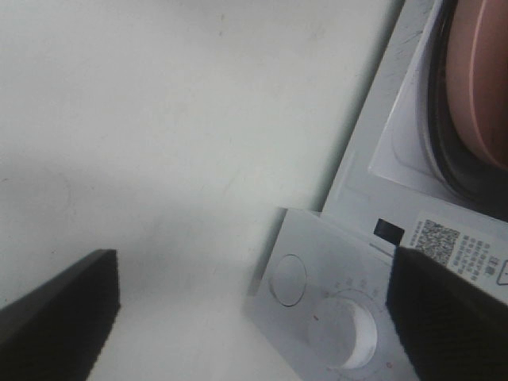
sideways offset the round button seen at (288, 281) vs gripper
Right: 0.027 m

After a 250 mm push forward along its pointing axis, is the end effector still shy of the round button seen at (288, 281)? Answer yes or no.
No

